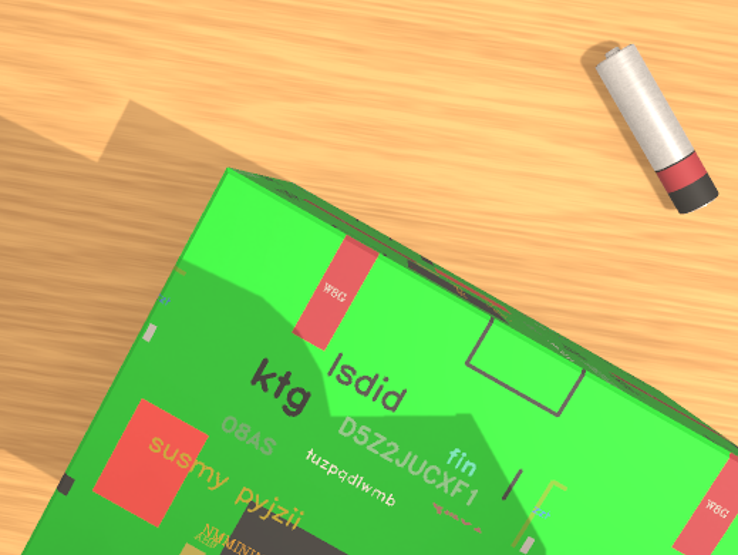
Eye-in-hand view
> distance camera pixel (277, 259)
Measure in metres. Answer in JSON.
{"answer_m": 0.120}
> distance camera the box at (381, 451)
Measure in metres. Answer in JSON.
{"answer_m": 0.122}
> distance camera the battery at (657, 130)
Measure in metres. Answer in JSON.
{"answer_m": 0.177}
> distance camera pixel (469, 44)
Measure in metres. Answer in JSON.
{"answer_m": 0.188}
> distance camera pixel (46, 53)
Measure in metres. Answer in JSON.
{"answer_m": 0.193}
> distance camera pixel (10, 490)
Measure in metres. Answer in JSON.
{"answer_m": 0.205}
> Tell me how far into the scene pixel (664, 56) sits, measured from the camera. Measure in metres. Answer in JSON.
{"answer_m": 0.186}
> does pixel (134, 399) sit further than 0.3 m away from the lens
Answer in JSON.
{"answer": false}
